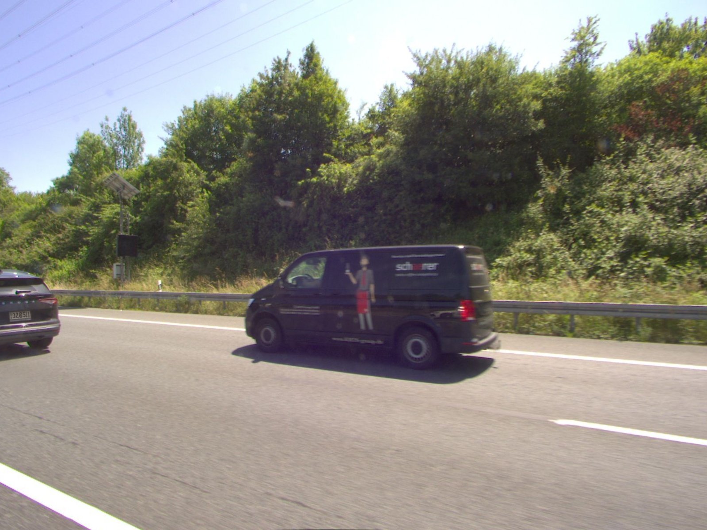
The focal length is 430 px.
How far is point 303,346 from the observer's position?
8.99m

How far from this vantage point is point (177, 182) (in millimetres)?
26803

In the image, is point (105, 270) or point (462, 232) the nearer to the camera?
point (462, 232)

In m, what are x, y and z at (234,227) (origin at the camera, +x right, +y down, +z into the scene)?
(-6.41, -1.92, 22.93)

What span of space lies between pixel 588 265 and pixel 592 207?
7.01ft

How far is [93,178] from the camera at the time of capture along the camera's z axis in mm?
37951

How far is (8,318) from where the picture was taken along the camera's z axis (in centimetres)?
744

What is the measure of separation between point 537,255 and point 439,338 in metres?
10.6

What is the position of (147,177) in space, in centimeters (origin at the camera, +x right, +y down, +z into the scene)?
(-1528, -622, 3143)

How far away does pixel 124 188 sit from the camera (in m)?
22.5

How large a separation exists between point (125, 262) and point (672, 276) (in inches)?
1078

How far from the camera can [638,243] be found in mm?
14423

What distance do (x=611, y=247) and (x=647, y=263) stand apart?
43.0 inches

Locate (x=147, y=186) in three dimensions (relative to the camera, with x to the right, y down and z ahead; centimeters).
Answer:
(-1472, -540, 3026)

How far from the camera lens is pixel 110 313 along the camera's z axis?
55.1 ft

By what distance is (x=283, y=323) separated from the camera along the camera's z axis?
8.05 metres

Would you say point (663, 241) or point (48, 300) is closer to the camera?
point (48, 300)

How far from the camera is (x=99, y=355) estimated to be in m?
7.84

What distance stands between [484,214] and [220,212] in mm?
15176

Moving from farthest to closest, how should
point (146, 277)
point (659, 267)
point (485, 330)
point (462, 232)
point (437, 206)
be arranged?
point (146, 277) > point (437, 206) > point (462, 232) > point (659, 267) > point (485, 330)

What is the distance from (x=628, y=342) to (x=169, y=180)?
26.8 metres

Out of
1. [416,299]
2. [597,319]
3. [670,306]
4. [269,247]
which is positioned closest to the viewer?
[416,299]

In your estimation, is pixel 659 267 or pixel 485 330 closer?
pixel 485 330
